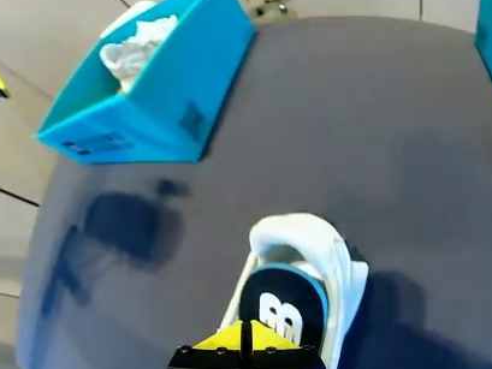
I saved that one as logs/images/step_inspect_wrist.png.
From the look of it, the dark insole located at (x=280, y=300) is 5.2 inches from the camera.
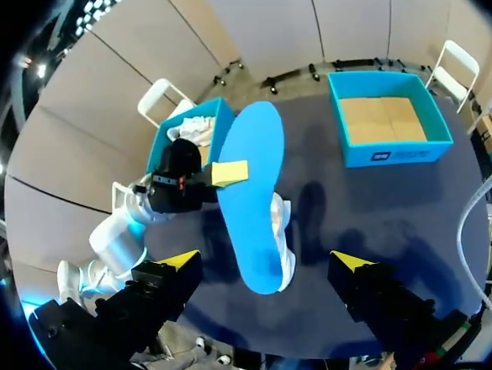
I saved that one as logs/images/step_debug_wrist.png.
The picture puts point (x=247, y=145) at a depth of 8.3 inches.
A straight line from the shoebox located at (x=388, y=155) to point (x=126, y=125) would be 82.7 inches long.
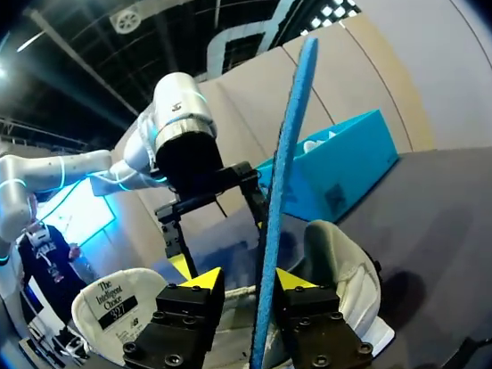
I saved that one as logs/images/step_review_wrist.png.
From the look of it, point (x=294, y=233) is 14.8 inches from the camera.
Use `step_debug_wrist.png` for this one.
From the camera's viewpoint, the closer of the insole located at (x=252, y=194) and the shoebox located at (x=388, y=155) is the insole.
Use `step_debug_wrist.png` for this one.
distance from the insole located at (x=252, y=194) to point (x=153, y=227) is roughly 31.2 inches
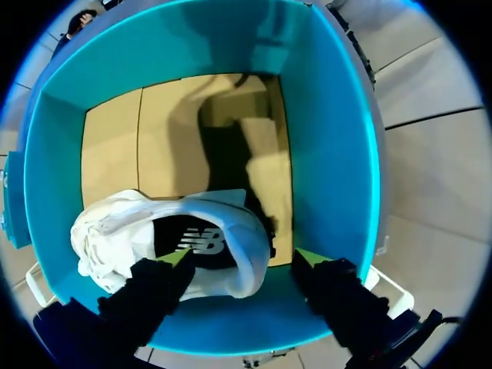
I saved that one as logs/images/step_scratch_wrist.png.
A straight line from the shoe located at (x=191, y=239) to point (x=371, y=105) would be 15.5 inches long.
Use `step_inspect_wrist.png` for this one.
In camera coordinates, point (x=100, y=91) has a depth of 20.4 inches.
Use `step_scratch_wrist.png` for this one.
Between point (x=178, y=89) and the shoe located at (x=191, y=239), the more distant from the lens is point (x=178, y=89).
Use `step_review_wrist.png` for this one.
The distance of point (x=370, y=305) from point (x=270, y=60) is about 84.3 inches.
